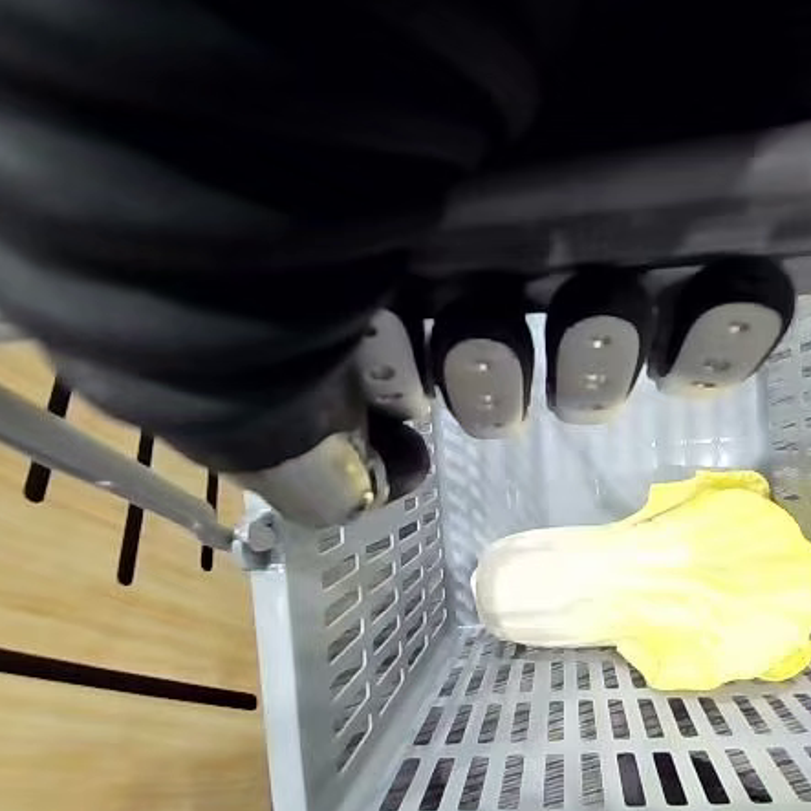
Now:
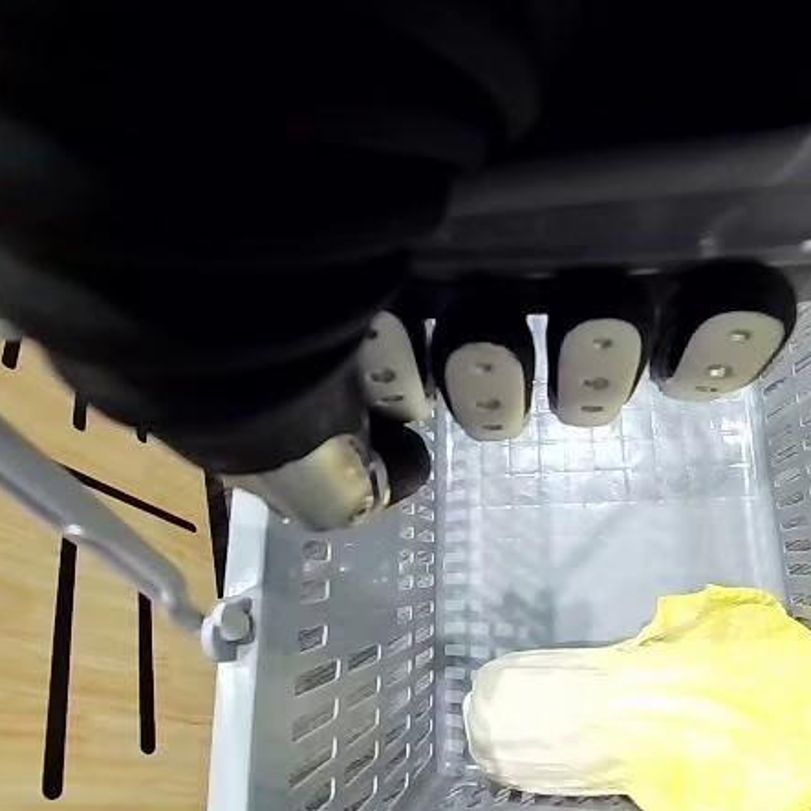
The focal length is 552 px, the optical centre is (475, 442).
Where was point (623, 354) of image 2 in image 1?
on the gripper
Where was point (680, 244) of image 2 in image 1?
on the gripper
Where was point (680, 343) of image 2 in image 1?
on the gripper
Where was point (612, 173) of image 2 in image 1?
on the gripper
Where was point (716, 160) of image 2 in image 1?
on the gripper
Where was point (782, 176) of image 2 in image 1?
on the gripper
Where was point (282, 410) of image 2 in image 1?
on the gripper
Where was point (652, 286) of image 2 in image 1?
on the gripper
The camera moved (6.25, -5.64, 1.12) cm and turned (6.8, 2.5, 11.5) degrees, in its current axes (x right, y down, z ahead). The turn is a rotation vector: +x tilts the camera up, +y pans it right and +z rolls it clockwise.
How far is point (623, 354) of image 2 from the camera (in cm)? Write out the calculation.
Match in image 1: it moves with the camera, so can't triangulate
Depth by eye ~ 8.4 cm
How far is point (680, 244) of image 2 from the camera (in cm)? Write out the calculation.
Match in image 1: it moves with the camera, so can't triangulate
Depth by eye ~ 7.4 cm
